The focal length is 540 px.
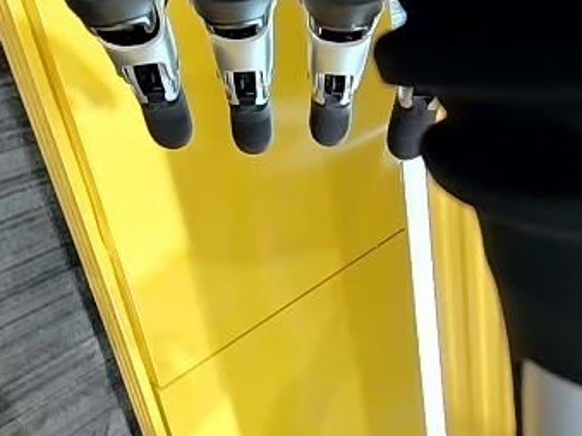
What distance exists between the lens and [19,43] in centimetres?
33.3

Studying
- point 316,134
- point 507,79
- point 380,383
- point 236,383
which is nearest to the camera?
point 507,79

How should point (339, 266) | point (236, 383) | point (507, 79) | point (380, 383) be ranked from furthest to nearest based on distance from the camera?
point (380, 383), point (339, 266), point (236, 383), point (507, 79)

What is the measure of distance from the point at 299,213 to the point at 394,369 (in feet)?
0.954

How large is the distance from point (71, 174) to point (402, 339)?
47.5 centimetres

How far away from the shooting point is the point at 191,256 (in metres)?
0.430

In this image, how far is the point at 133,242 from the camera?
0.393 m

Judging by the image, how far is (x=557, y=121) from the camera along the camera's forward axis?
0.170ft

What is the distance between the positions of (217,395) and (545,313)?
0.448 meters

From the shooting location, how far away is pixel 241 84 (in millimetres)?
169

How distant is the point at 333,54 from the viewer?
15.6 centimetres

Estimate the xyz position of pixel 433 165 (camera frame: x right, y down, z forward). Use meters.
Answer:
(0.017, -0.006, 0.067)

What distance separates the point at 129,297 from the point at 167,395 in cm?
9.7

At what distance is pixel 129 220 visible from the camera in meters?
0.389

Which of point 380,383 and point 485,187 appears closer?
point 485,187

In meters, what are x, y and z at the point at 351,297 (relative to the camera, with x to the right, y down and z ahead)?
(0.067, 0.090, 0.594)

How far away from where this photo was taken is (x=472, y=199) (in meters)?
0.061

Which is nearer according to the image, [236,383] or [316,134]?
[316,134]

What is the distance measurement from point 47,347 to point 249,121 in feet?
1.477

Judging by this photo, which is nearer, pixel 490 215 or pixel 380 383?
pixel 490 215

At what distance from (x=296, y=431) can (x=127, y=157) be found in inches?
13.55

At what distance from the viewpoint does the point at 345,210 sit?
56.3cm

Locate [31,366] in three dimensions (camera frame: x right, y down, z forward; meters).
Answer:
(-0.260, 0.150, 0.528)
